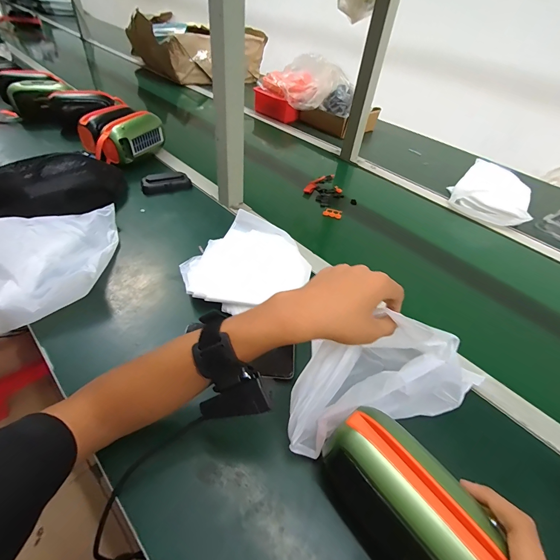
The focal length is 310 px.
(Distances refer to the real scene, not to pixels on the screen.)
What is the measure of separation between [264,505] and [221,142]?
571 millimetres

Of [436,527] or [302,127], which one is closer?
[436,527]

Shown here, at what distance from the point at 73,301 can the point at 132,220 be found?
0.226m

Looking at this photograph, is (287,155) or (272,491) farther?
(287,155)

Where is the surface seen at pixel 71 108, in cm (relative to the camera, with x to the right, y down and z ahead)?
(-60.5, -49.6, 88.6)

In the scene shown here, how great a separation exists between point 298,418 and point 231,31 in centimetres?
55.6

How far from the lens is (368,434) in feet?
0.947

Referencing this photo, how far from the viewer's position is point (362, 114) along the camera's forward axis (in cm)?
84.7

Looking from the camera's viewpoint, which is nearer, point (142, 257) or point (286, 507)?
point (286, 507)

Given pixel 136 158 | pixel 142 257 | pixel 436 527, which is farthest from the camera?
pixel 136 158

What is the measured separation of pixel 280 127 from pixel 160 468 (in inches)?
44.46

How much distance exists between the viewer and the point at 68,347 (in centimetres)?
42.0

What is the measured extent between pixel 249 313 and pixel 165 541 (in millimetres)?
229

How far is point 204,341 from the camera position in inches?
10.96

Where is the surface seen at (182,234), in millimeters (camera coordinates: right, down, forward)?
(-195, -91, 612)

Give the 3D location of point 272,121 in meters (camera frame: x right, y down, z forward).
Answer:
(-0.029, -0.595, 1.154)

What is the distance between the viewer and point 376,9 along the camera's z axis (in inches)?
27.68

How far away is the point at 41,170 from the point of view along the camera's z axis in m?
0.624

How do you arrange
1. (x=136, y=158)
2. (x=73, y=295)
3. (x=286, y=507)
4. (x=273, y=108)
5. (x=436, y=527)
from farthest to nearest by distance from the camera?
(x=273, y=108), (x=136, y=158), (x=73, y=295), (x=286, y=507), (x=436, y=527)

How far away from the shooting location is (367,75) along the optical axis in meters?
0.785

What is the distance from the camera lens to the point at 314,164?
1.172 metres

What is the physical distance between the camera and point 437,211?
833mm

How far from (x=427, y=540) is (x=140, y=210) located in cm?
68.2
